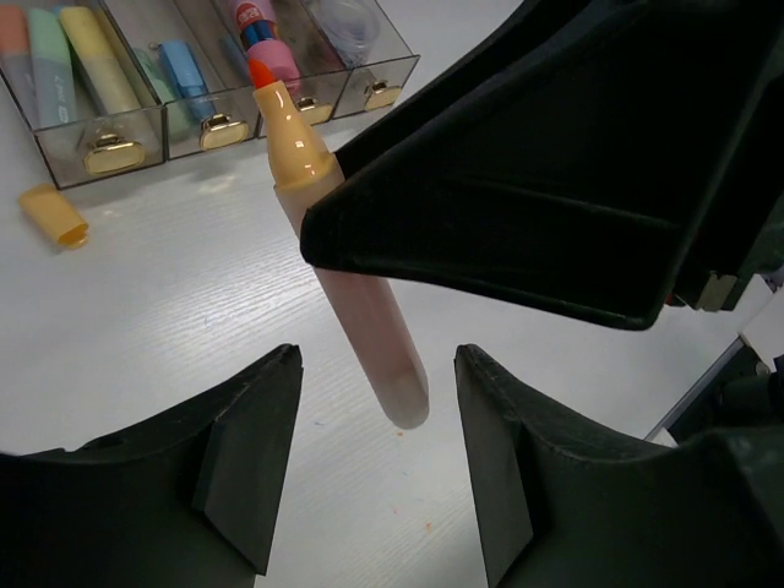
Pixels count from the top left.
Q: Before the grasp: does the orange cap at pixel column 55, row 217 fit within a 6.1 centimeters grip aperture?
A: yep
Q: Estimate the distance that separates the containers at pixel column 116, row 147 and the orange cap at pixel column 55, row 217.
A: 6.1 centimeters
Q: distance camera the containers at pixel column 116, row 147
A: 31.6 centimeters
